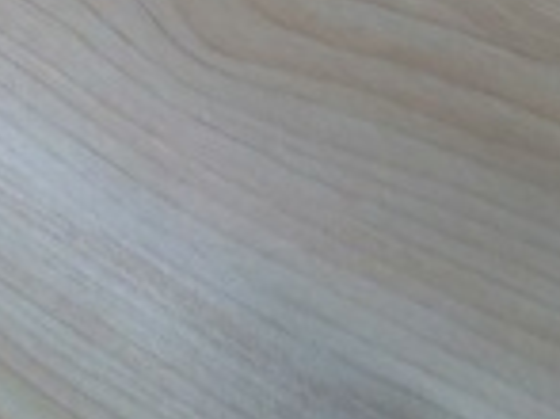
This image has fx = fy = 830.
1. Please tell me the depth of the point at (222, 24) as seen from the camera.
7.1 in
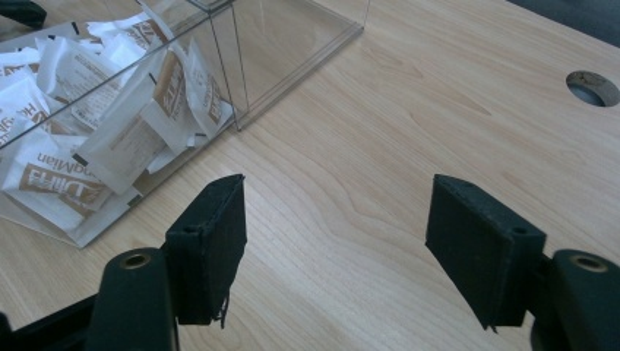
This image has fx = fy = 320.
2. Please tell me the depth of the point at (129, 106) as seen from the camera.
7.5 in
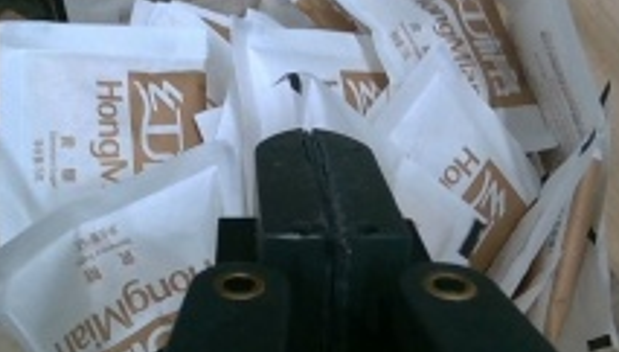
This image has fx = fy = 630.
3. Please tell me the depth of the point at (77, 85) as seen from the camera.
5.6 in
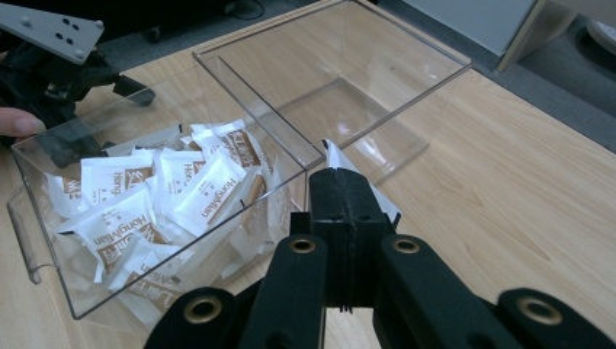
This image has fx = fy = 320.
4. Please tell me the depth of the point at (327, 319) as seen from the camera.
9.9 in
